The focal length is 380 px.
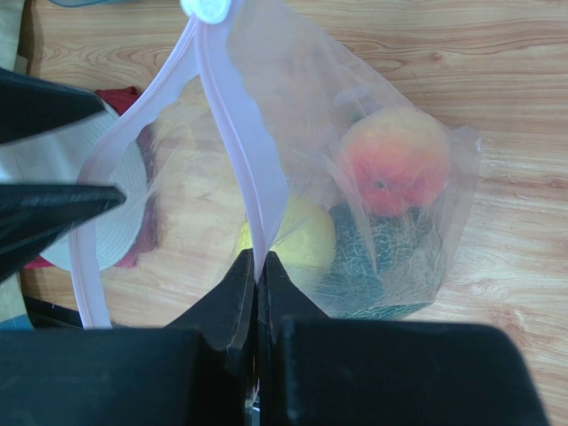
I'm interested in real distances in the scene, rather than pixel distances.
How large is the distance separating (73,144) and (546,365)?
1.834 ft

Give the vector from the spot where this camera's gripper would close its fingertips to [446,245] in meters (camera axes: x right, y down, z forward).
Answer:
(0.174, 0.016, 0.245)

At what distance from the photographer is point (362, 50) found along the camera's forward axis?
0.400m

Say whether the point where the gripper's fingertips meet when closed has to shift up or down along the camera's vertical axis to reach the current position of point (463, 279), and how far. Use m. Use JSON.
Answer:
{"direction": "down", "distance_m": 0.050}

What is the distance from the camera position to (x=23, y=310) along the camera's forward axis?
54.8cm

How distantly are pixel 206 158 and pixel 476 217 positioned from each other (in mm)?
300

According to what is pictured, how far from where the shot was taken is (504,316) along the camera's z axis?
0.389m

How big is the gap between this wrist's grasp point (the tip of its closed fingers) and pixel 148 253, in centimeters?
40.6

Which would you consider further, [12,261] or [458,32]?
[458,32]

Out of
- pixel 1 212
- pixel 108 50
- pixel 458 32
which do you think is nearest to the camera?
pixel 1 212

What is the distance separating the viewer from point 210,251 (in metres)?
0.482

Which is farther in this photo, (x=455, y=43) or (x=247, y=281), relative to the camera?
(x=455, y=43)

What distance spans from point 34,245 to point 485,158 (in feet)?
1.245

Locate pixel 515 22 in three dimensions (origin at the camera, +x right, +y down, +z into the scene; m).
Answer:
(0.209, -0.173, 0.358)

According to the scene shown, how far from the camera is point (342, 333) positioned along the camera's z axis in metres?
0.034

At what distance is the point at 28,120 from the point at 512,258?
410 mm

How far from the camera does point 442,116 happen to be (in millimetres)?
385

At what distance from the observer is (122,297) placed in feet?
1.764

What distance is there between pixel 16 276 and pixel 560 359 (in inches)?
27.16

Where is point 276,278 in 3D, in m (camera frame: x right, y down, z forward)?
(-0.002, 0.019, 0.109)

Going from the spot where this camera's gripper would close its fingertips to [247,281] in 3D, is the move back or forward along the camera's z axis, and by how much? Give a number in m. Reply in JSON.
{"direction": "back", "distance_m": 0.042}

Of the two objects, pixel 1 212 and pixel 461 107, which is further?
pixel 461 107

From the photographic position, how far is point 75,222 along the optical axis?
0.171m

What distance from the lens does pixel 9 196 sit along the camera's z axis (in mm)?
137

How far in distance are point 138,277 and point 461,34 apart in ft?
1.574

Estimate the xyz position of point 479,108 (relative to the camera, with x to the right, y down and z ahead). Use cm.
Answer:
(18.5, -10.0, 37.5)

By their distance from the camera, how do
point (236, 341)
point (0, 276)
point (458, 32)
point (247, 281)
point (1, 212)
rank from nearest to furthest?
point (236, 341) → point (247, 281) → point (1, 212) → point (0, 276) → point (458, 32)
